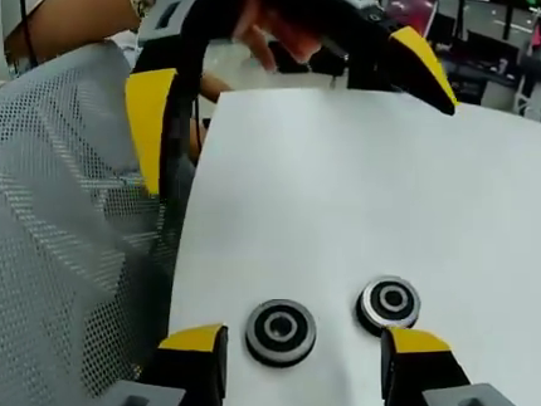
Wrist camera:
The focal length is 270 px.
distance camera the spot at pixel column 279, row 321
A) 15.0 cm B) 6.8 cm
Answer:
A
Range to the spot at pixel column 472, row 329?
A) 14.2 cm B) 2.2 cm C) 4.1 cm D) 7.6 cm
Answer:
A
Is it the spot at pixel column 256, row 243 or the spot at pixel column 425, row 123 that's farther from the camera?
A) the spot at pixel column 425, row 123 B) the spot at pixel column 256, row 243
Answer:
A
Tell me the distance from the camera to the spot at pixel column 442, row 275.
A) 8.4 cm B) 18.3 cm
Answer:
B
What is the depth value of the spot at pixel column 327, row 245?
A) 6.2 cm B) 11.6 cm C) 21.7 cm
Answer:
C
In this photo, does the spot at pixel column 449, row 106 lie less than 20 cm from the point the shot was taken from?
A) No B) Yes
Answer:
B
How far is the spot at pixel column 256, row 243 from the spot at pixel column 425, row 123?
A) 18.7 cm B) 39.9 cm C) 8.7 cm
Answer:
B
need distance the spot at pixel column 449, row 106 to the spot at pixel column 279, row 321
A) 153.8 cm B) 32.8 cm C) 15.1 cm D) 71.0 cm
Answer:
C
